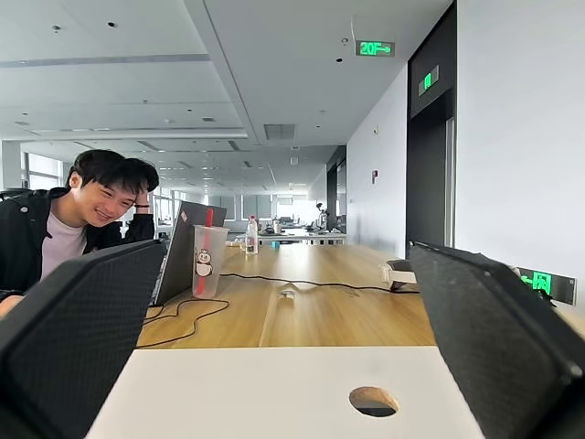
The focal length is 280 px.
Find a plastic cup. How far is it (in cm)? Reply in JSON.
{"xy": [210, 238], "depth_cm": 63.4}
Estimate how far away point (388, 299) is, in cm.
62.0
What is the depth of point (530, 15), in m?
1.26
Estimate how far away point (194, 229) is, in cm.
63.0
